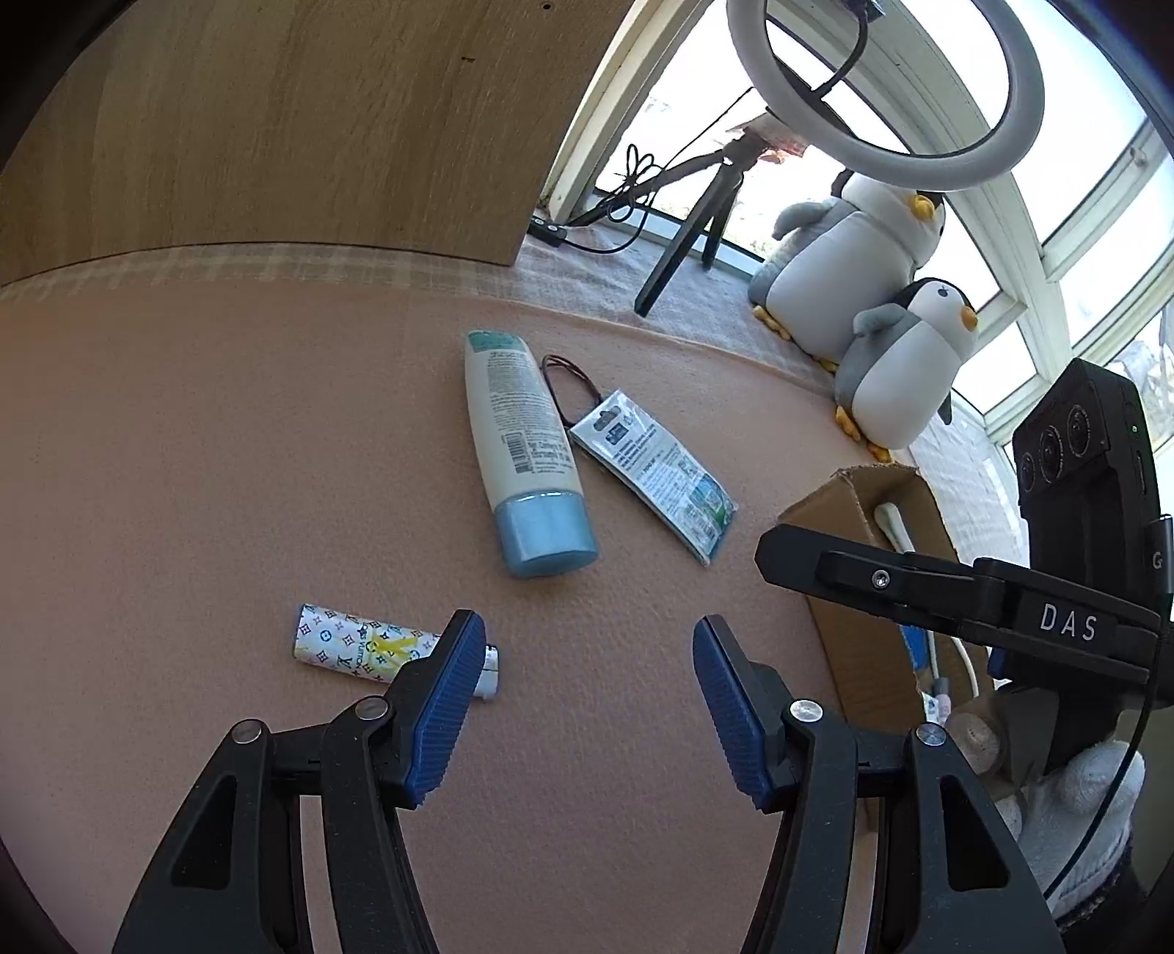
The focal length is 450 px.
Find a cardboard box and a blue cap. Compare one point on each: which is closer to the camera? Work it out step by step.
Cardboard box: pixel (878, 690), depth: about 21.9 cm
Blue cap: pixel (544, 531), depth: about 18.8 cm
Depths: 18.8 < 21.9
Closer: blue cap
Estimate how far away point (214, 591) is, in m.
0.136
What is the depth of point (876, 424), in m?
0.403
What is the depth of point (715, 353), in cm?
37.0
